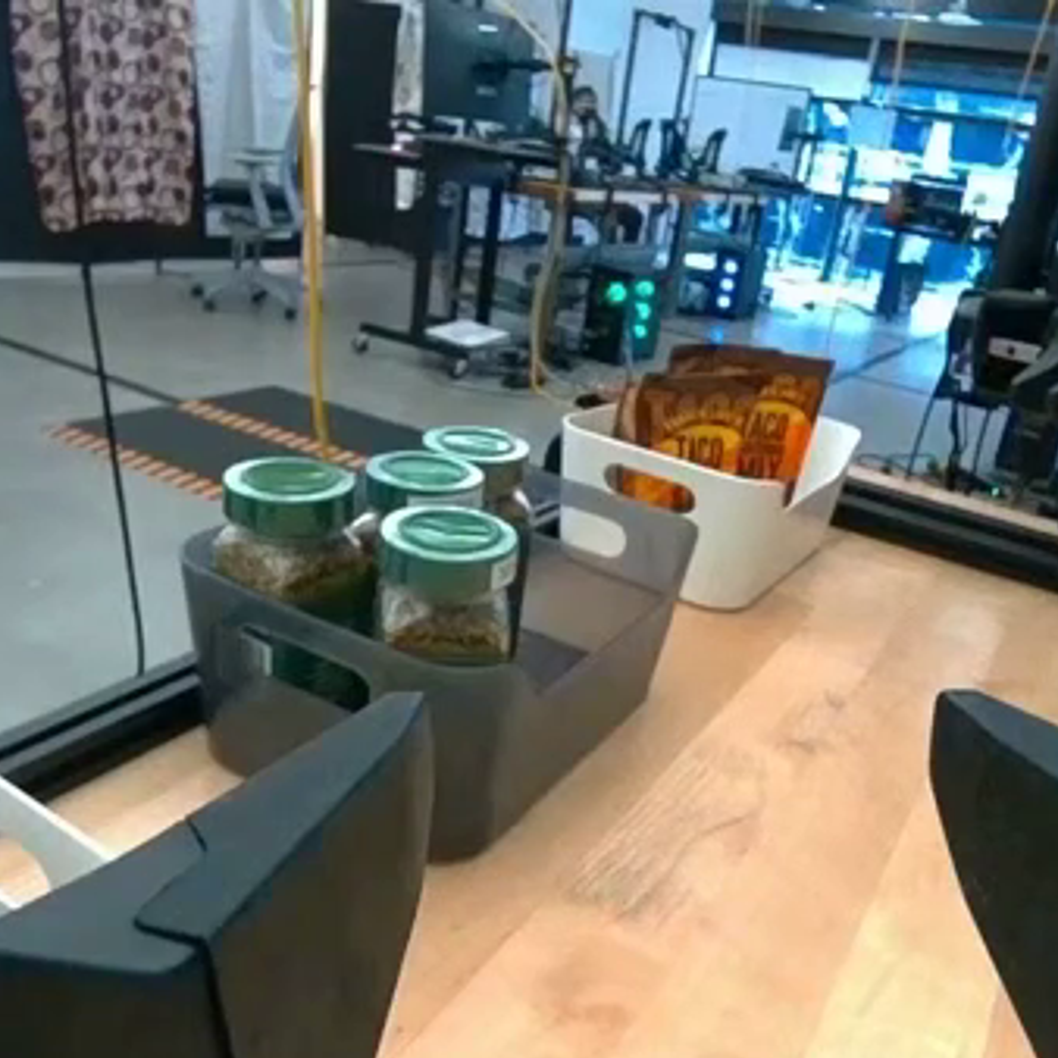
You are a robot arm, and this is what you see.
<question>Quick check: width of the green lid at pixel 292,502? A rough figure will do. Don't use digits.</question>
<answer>forty-one millimetres</answer>
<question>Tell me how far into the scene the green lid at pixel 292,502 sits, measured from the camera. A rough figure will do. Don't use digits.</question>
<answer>three hundred thirty-two millimetres</answer>
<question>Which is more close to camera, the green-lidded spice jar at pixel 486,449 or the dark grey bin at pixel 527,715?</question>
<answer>the dark grey bin</answer>
